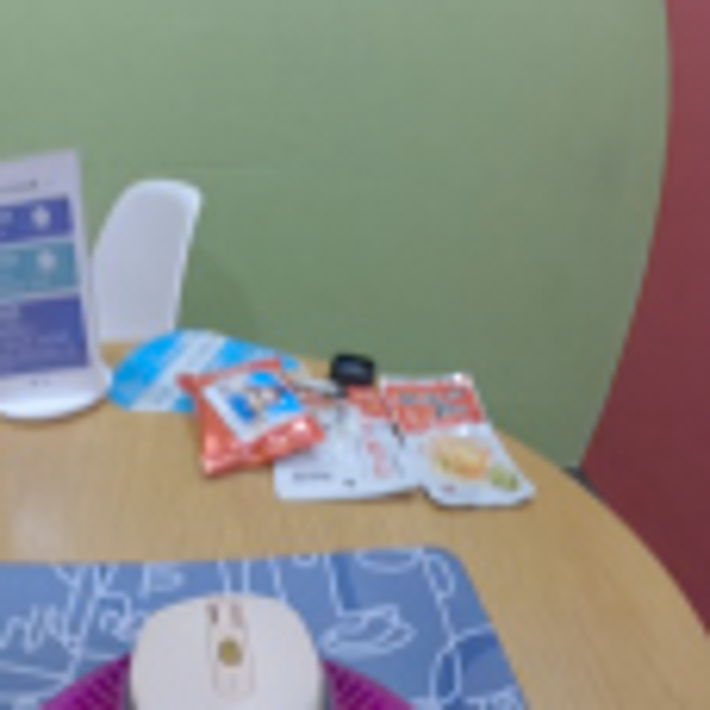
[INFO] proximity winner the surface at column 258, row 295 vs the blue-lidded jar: Blue-lidded jar not found.
[INFO] distance from camera to the white chair (inches): 31
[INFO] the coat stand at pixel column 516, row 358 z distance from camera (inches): Not in view.
[INFO] card stand in view: Y.
[INFO] the round wooden table at pixel column 557, row 638 to the surface at column 389, row 121 straight line (inches): 42
[INFO] farther one between the surface at column 594, row 426 and the surface at column 127, row 526: surface at column 594, row 426
